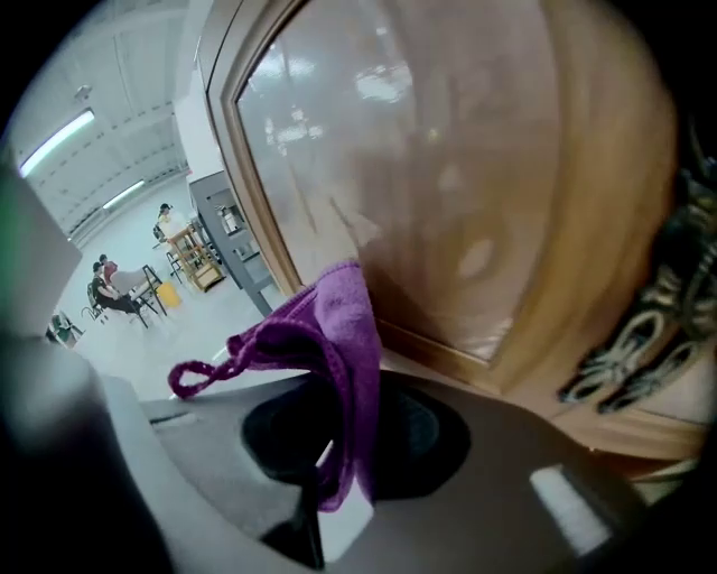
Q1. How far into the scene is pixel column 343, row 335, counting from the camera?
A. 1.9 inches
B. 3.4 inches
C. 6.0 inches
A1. B

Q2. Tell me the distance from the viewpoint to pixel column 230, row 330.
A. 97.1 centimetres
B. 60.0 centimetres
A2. A

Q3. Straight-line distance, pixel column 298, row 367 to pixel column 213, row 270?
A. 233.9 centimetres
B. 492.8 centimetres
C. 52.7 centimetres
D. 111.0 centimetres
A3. A

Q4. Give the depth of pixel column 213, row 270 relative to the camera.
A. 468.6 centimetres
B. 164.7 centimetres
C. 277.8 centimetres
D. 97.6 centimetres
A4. B

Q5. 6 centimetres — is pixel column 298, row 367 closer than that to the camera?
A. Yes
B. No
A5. B

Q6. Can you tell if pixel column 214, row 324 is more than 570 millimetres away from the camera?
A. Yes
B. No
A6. A

